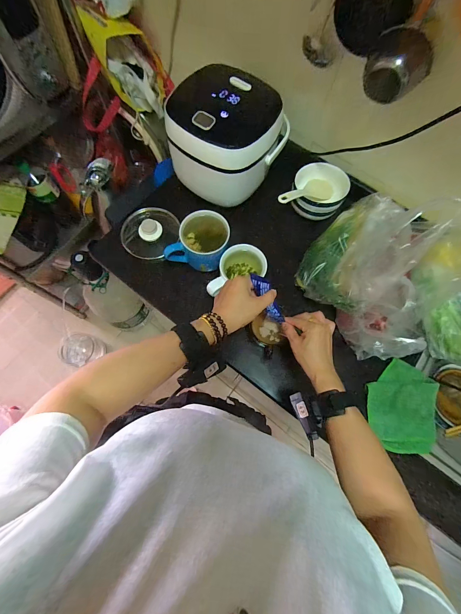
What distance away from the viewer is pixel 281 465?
23.8cm

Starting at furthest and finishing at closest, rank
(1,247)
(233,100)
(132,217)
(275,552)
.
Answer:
(1,247), (132,217), (233,100), (275,552)

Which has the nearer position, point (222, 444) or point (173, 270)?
point (222, 444)

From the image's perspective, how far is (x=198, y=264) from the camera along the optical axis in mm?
614

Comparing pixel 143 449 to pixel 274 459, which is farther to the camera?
pixel 274 459

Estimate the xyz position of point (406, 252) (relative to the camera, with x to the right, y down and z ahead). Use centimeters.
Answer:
(28.1, -8.8, 44.0)

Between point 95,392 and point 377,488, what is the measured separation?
0.341 m

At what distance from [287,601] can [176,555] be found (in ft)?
0.241

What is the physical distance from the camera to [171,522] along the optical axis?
171 millimetres

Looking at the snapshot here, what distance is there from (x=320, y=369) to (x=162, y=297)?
1.253 ft

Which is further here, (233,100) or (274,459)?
(233,100)

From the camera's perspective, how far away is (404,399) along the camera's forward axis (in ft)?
1.803

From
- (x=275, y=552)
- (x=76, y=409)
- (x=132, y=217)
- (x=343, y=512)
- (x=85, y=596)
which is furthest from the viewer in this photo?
(x=132, y=217)

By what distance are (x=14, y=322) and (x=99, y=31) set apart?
119.7cm

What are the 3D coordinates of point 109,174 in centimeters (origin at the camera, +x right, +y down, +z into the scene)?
(-35.5, -38.8, 80.5)

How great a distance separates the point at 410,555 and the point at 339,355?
34.4 cm

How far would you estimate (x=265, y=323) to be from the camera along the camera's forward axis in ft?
1.795

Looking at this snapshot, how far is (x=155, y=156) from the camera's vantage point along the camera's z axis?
89.6cm

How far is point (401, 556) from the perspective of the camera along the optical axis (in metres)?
0.285

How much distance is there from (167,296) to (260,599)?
1.766 feet

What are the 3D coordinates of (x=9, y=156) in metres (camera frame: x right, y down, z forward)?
(-0.569, -0.389, 0.708)

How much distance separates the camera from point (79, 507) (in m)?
0.165

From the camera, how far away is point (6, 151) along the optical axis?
0.699 m
